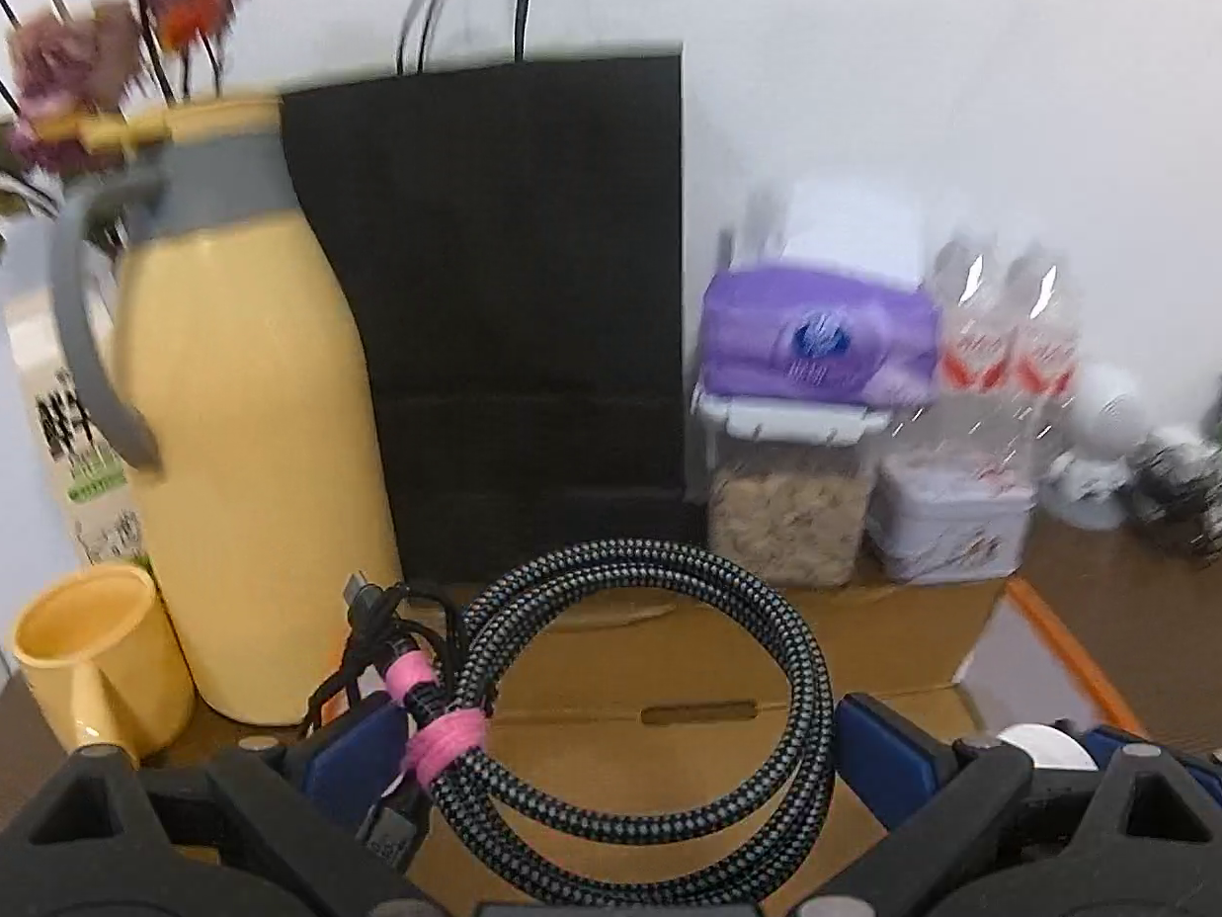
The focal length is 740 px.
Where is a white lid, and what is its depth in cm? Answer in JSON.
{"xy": [740, 415], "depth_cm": 41.0}
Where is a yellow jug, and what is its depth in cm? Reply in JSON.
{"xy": [230, 397], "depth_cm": 28.1}
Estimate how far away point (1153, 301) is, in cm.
51.0
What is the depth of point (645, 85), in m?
0.340
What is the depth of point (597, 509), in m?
0.462
